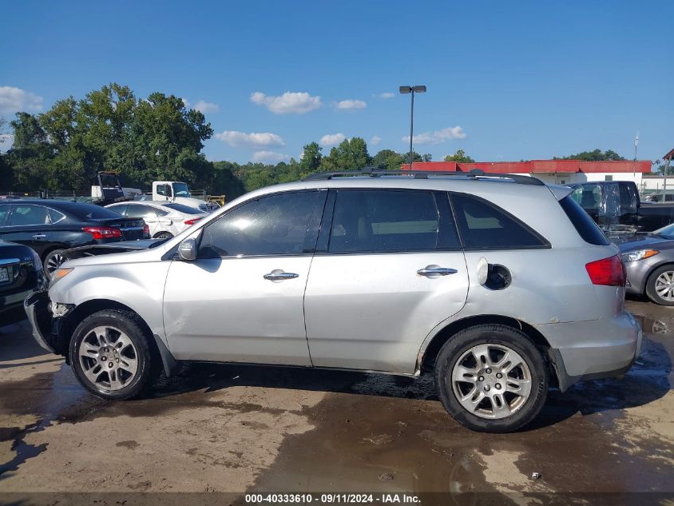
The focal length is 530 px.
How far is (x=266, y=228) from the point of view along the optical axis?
4265 millimetres

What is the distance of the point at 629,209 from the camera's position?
11.8 m

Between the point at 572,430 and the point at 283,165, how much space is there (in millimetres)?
62911

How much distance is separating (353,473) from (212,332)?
159cm

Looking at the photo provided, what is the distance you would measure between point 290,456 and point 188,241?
5.95 ft

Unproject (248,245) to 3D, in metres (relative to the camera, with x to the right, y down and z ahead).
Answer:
(-0.70, -0.06, 4.25)

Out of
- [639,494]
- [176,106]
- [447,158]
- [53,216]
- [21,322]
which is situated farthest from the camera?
[447,158]

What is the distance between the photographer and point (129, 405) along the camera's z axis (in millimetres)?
4432

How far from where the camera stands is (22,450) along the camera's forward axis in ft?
12.1

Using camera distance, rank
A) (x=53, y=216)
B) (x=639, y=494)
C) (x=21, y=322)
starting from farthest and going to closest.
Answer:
1. (x=53, y=216)
2. (x=21, y=322)
3. (x=639, y=494)

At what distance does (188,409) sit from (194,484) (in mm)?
1158

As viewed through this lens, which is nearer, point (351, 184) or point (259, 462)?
point (259, 462)

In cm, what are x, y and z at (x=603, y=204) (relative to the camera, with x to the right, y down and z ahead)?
(606, -111, 1213)

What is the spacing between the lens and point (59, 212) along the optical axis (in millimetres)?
9574

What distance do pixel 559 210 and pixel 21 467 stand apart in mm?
4075

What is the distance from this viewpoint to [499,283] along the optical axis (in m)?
3.74

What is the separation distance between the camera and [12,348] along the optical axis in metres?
6.26

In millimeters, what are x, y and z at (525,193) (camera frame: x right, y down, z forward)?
(1409, -443, 3989)

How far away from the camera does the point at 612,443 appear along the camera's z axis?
12.3 ft

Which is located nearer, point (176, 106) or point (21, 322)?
point (21, 322)

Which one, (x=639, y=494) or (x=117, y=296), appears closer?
(x=639, y=494)

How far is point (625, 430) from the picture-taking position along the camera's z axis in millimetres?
3941

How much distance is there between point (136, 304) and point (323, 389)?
1764mm
